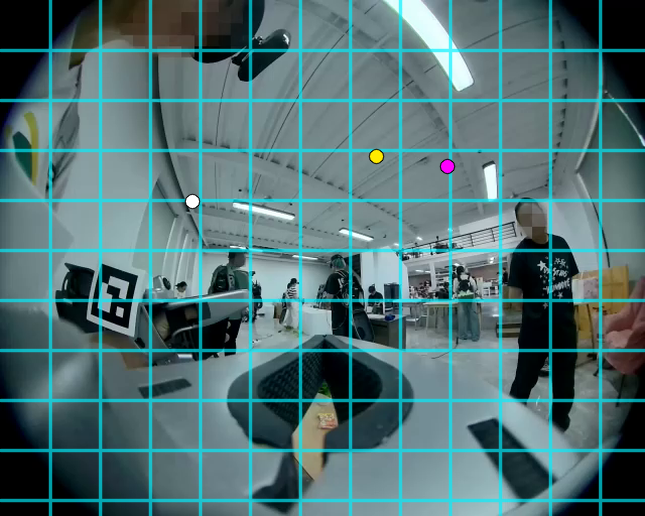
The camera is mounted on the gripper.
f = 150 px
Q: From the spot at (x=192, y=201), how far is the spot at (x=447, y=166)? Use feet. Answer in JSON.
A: {"value_ft": 15.7}
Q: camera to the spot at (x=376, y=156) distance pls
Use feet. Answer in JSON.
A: {"value_ft": 5.9}
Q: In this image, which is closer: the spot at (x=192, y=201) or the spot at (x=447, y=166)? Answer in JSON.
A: {"value": "spot at (x=447, y=166)"}
